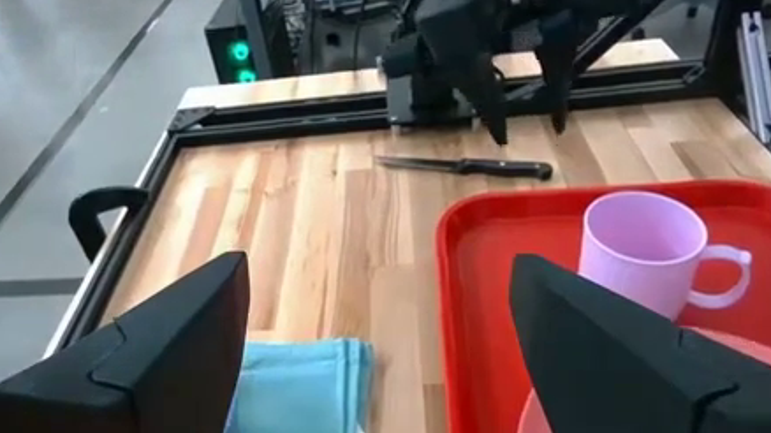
Distance the end effector must still advance to come level with the napkin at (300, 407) in cm? Round it. Say it as you would aloud. Twenty-eight centimetres
how much to move the arm left or right and up or down so it lines up with the napkin
Report lengths in cm. Round it. Say it as you would aloud. Left four centimetres and down twenty-eight centimetres
